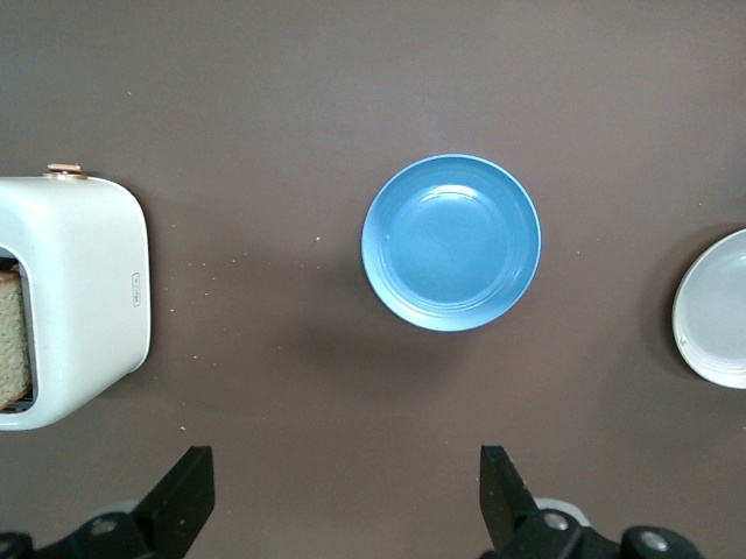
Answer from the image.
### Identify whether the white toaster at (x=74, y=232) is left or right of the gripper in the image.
left

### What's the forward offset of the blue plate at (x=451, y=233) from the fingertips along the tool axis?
36.4 cm

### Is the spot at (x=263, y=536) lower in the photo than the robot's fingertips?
yes

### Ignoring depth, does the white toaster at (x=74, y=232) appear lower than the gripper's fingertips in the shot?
no

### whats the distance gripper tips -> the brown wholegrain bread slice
36.8 cm

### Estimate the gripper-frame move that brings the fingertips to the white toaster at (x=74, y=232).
left: 25.7 cm / up: 8.8 cm / forward: 23.8 cm

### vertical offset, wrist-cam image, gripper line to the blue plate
up: 8.9 cm

